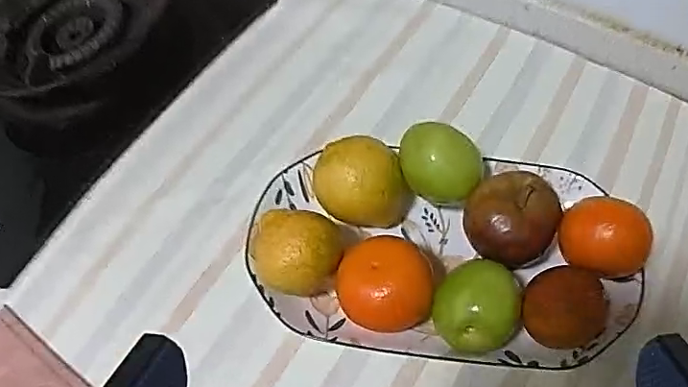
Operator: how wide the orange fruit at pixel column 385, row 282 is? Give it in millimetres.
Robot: around 61 mm
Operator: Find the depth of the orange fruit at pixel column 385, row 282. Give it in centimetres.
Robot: around 35.5 cm
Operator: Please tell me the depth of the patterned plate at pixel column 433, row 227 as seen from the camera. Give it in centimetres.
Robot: around 43.3 cm
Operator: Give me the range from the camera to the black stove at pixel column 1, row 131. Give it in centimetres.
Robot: around 49.1 cm
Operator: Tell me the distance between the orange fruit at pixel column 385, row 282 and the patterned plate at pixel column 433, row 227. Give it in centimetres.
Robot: around 8.9 cm
